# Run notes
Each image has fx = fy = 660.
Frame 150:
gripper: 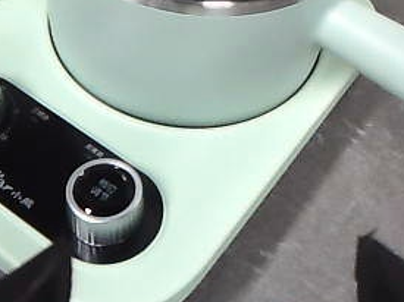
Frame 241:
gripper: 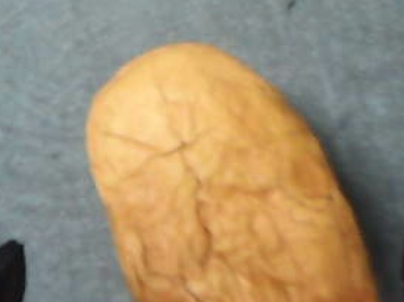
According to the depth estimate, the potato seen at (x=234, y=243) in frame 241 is 0.132 m from the camera.
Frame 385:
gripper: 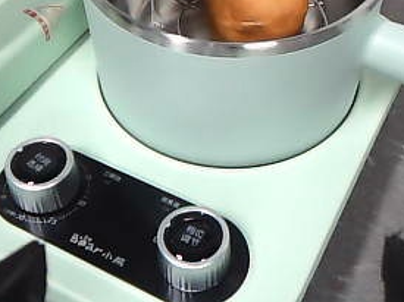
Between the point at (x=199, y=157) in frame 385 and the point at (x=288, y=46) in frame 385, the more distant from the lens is the point at (x=199, y=157) in frame 385.
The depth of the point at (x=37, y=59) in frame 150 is 0.349 m.
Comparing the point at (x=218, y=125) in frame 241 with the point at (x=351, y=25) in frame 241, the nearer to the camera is the point at (x=218, y=125) in frame 241.
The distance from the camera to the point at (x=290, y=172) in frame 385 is 0.346 m.
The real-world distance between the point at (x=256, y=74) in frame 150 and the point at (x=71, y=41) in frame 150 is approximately 0.092 m.
